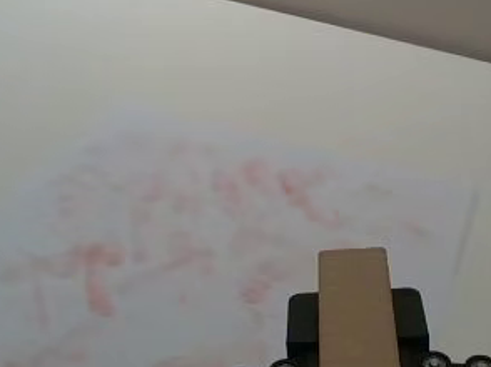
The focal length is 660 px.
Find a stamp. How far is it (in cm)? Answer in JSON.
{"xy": [359, 357], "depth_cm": 14.5}
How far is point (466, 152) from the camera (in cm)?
35.9
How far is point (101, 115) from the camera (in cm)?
37.0
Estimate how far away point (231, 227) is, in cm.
30.2
